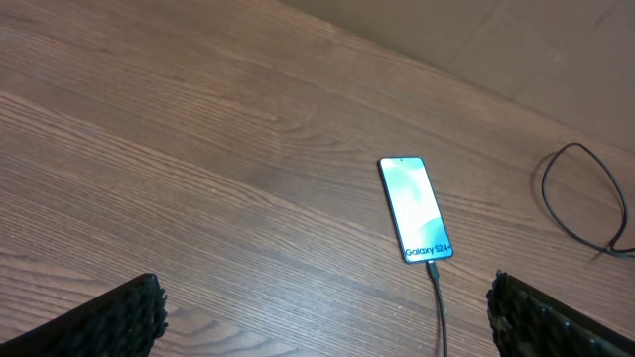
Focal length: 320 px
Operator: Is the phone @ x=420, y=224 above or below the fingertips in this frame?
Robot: above
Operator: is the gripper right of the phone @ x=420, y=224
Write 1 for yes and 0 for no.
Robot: 0
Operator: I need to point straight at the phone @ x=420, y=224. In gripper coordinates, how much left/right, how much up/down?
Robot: right: 142 mm, down: 182 mm
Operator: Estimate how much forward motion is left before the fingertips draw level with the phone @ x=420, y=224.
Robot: 305 mm
